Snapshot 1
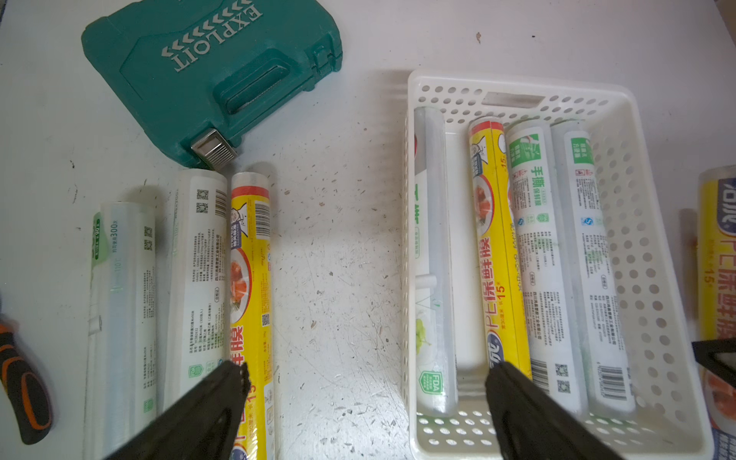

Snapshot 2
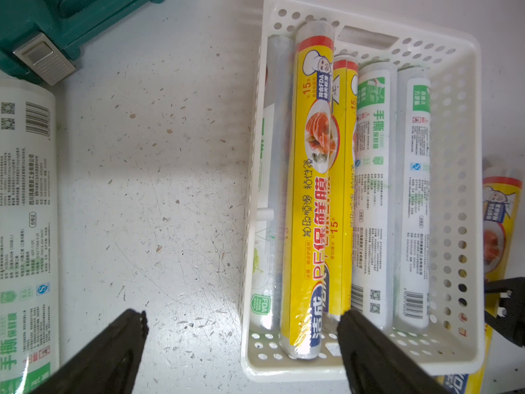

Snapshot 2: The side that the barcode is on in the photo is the left.
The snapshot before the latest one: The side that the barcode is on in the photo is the right.
